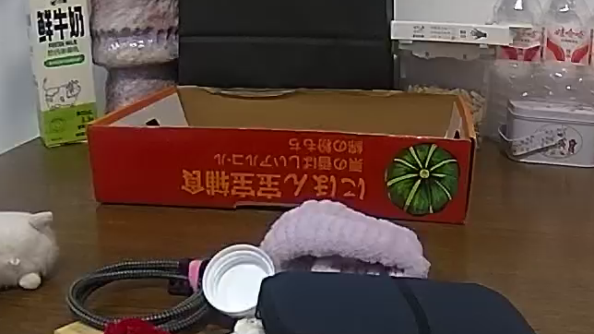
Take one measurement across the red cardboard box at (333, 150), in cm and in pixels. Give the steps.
Real size ≈ 32.3 cm
Edges: (88, 136), (471, 159)
Size in pixels = √((471 − 88)² + (159 − 136)²) = 384 px
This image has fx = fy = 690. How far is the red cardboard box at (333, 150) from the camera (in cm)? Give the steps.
Distance from the camera = focal length × real size ÷ size in pixels = 690 × 32.3 ÷ 384 = 58.0 cm
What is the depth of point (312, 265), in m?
0.409
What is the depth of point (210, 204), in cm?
58.3
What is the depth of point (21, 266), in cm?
43.7
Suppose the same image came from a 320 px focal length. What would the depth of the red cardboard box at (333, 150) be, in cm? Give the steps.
Distance from the camera = focal length × real size ÷ size in pixels = 320 × 32.3 ÷ 384 = 26.9 cm
